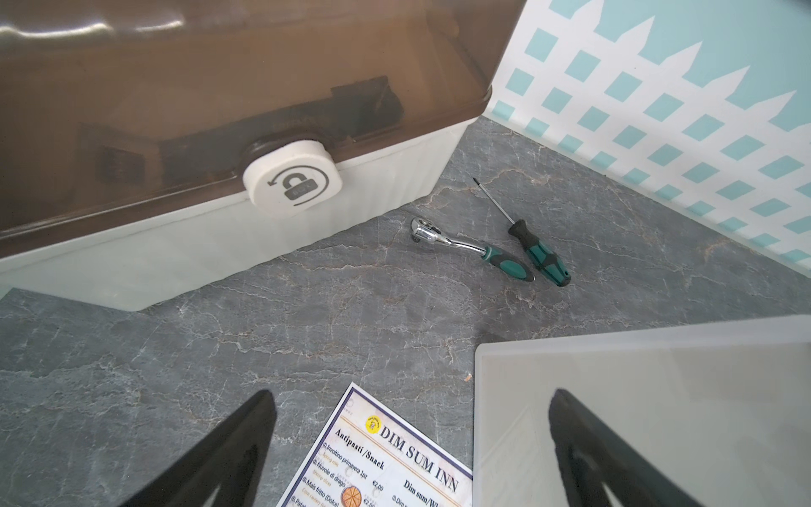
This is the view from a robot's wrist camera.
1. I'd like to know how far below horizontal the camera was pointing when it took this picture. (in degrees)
65
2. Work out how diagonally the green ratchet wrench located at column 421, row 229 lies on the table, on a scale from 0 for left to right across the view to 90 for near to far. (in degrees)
16
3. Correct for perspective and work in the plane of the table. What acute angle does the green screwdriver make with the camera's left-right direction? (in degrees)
52
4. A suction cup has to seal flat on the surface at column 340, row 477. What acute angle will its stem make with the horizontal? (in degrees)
89
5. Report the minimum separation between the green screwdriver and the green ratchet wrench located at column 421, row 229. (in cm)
1.5
